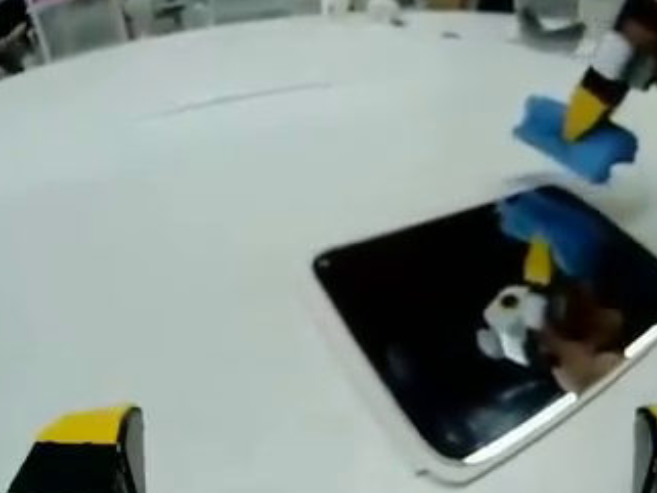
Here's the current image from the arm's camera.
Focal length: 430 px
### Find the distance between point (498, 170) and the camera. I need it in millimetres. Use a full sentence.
Seen from the camera, point (498, 170) lies at a depth of 371mm.

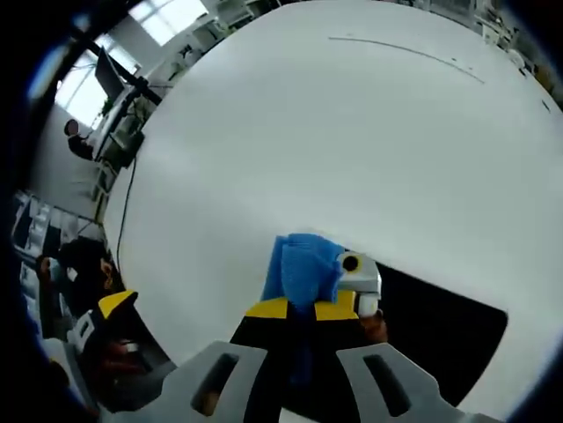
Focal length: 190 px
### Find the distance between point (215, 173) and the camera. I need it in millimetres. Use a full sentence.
Seen from the camera, point (215, 173) lies at a depth of 198mm.

